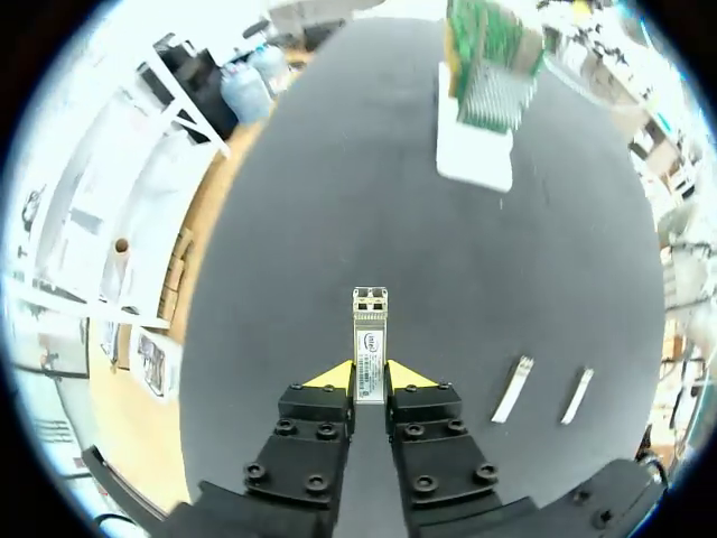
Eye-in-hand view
Operator: The surface at (396, 308) — depth?
A. 1.6 inches B. 7.1 inches C. 2.6 inches D. 4.3 inches
Robot: B. 7.1 inches
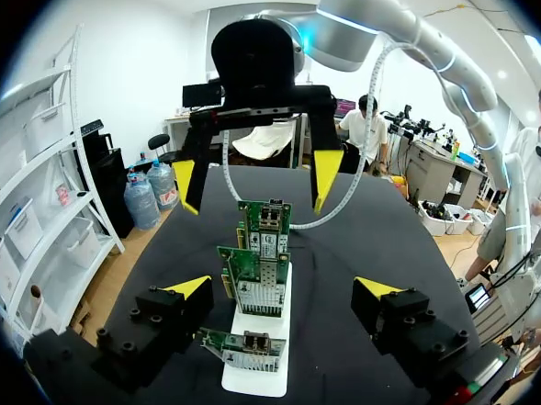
Operator: The surface at (305, 208) — depth?
A. 18.7 inches B. 12.5 inches C. 8.4 inches D. 5.6 inches
Robot: A. 18.7 inches
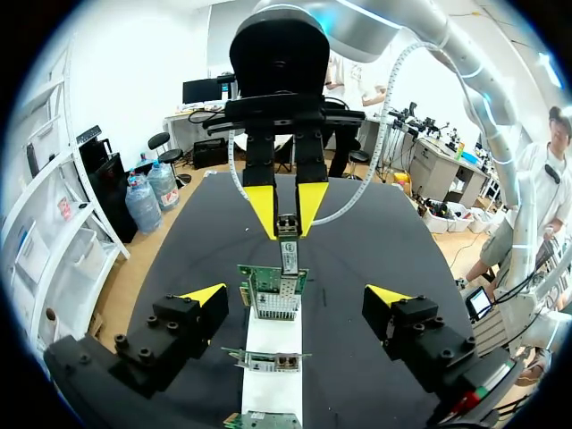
Operator: The optical module @ (289, 253) — depth?
A. 5.8 inches B. 9.6 inches
Robot: A. 5.8 inches
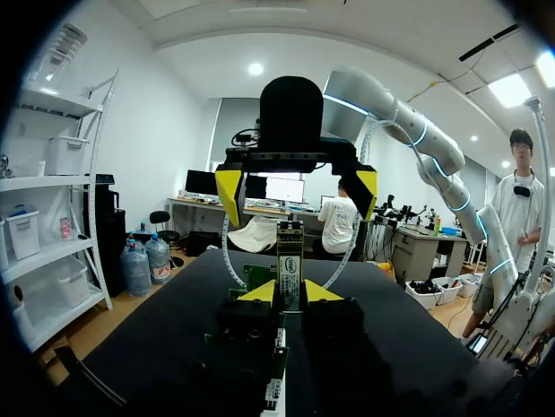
Operator: The optical module @ (289, 256) — depth?
A. 22.2 inches B. 7.6 inches C. 13.0 inches D. 4.5 inches
Robot: D. 4.5 inches
